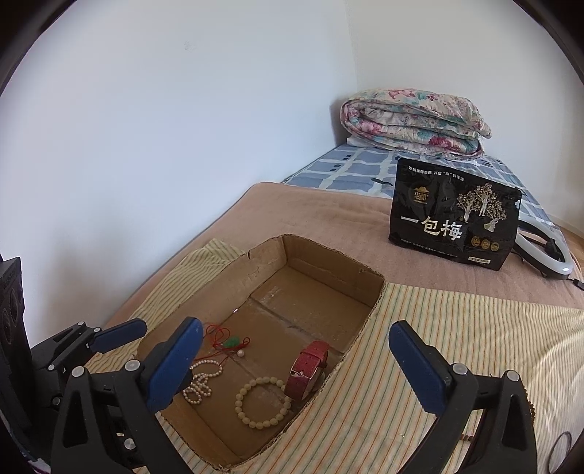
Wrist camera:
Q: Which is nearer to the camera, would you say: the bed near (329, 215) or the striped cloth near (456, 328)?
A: Should be the striped cloth.
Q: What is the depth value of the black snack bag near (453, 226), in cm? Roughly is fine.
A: About 30 cm.
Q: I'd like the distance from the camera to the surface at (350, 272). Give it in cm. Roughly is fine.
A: Looks like 27 cm.
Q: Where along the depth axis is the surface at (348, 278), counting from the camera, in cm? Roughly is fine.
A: Roughly 28 cm.
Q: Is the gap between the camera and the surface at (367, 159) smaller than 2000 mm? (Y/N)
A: Y
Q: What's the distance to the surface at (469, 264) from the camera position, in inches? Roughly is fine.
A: Roughly 12 in from the viewpoint.
